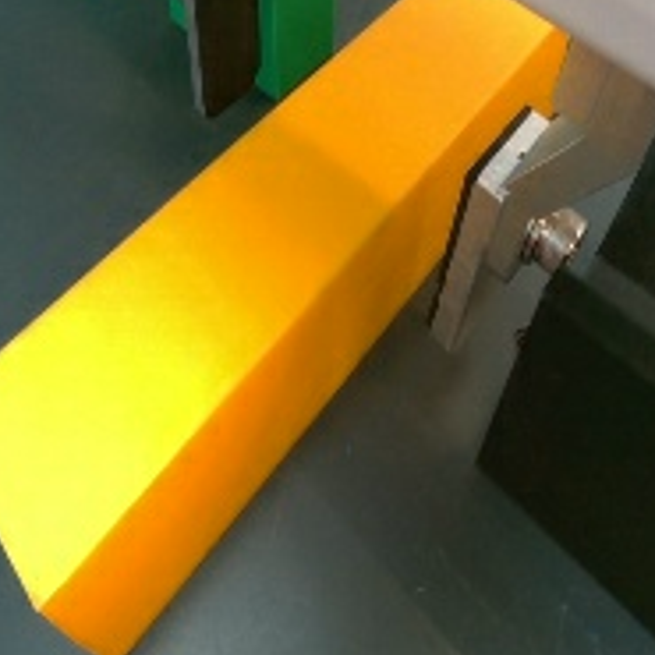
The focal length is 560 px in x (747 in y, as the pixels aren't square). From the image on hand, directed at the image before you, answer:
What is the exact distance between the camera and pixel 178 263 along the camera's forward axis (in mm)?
111

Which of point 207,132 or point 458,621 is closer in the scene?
point 458,621

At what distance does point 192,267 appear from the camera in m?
0.110

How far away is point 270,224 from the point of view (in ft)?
0.379

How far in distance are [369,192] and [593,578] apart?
0.078 meters

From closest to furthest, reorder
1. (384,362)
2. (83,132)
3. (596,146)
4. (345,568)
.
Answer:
1. (596,146)
2. (345,568)
3. (384,362)
4. (83,132)

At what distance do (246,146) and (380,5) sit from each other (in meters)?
0.121

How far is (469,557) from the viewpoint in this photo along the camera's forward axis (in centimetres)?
12.4

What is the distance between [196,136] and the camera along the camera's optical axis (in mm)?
183

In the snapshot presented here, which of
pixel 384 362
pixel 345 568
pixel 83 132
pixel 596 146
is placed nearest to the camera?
pixel 596 146

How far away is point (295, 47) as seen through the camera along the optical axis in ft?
0.609

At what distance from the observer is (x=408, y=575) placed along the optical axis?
4.79 inches

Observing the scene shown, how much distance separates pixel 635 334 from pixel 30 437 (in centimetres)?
10.1

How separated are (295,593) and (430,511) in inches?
1.31

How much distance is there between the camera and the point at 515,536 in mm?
126

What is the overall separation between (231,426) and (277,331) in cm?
1.6

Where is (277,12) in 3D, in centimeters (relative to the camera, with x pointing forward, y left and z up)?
(17.1, 1.6, 7.5)

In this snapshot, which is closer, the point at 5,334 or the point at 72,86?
the point at 5,334

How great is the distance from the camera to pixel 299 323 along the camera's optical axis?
4.21 inches

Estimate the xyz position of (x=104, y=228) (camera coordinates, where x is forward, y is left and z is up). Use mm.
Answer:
(164, 68, 23)

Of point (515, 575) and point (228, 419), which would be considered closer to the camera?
point (228, 419)

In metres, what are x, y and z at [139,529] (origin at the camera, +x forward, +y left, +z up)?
(0.094, 0.032, -0.026)
